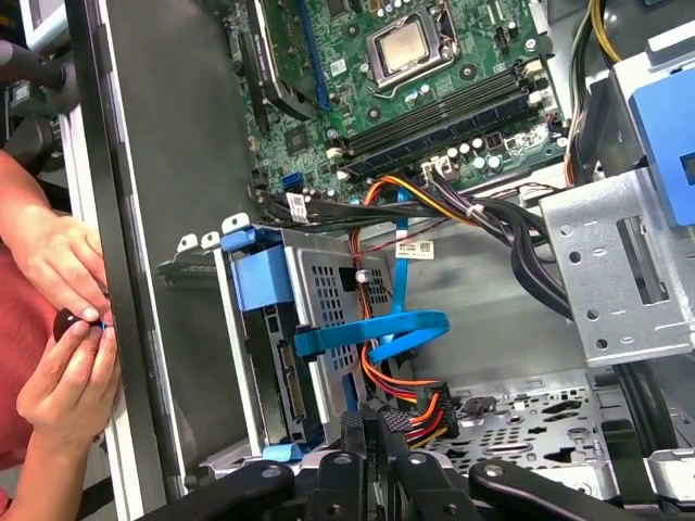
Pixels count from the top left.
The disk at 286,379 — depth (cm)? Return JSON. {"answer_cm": 21.2}
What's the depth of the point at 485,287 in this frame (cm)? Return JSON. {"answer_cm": 32.0}
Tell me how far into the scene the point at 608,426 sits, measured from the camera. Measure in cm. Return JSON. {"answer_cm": 13.7}
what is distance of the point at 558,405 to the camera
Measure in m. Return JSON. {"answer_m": 0.257}
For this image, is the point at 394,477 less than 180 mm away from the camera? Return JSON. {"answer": true}
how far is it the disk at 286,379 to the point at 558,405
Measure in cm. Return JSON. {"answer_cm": 16.6}
